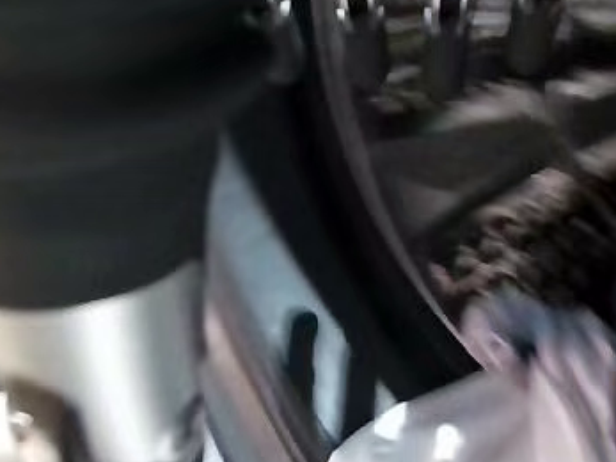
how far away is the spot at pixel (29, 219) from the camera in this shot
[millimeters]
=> I'd estimate 73 millimeters.
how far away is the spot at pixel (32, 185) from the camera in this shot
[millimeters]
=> I'd estimate 69 millimeters.
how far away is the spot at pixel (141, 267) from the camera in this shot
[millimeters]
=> I'd estimate 83 millimeters.
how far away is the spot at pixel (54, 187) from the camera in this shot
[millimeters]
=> I'd estimate 70 millimeters.
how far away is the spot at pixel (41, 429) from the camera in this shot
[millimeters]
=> I'd estimate 99 millimeters.
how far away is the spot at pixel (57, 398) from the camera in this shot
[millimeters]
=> I'd estimate 94 millimeters.
